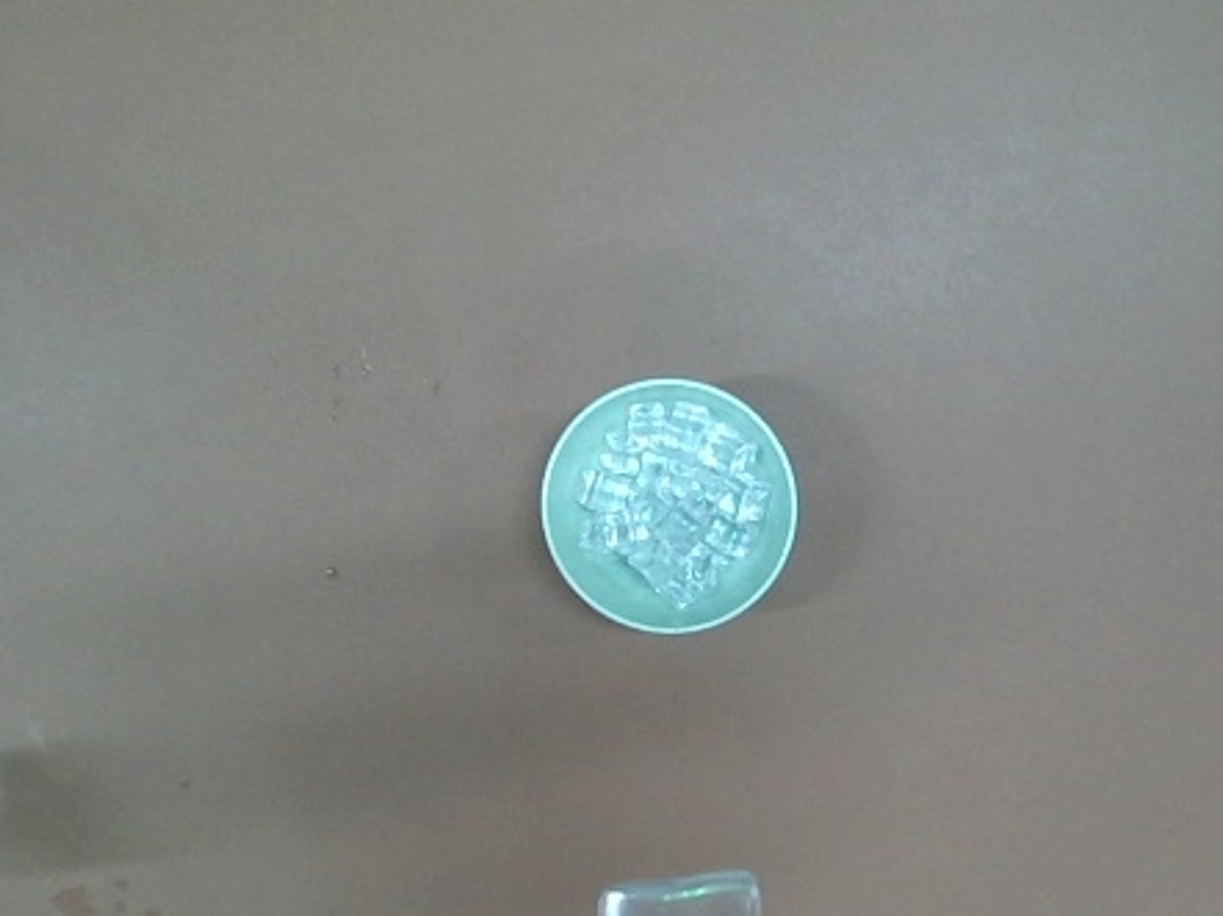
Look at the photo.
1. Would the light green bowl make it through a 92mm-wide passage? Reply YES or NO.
NO
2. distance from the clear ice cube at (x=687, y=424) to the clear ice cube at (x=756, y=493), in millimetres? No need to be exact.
About 52mm, straight-line.
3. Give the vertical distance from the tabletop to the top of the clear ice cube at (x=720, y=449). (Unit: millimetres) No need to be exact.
It reaches 27mm.
